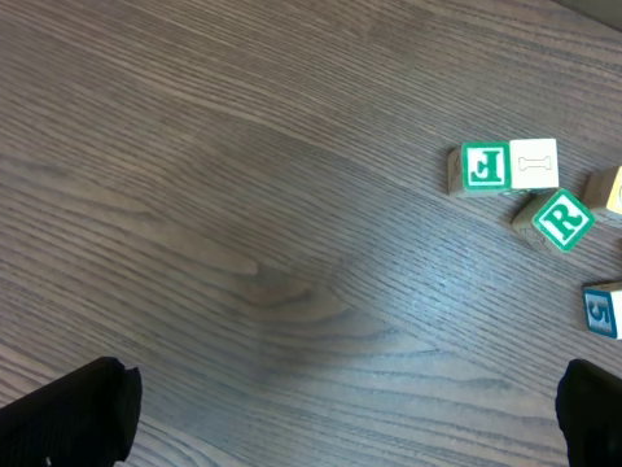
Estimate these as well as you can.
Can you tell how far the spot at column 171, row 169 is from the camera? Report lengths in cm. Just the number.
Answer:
29.1
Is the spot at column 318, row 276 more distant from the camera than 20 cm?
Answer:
yes
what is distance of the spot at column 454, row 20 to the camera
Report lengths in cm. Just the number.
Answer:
29.0
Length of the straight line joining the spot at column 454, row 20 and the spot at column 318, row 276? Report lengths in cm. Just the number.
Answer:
20.3
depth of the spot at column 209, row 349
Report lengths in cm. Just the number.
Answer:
28.3
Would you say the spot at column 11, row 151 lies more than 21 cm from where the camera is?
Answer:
yes
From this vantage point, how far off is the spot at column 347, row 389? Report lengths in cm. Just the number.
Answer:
27.9
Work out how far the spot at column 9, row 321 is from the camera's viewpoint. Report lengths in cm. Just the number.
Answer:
29.0
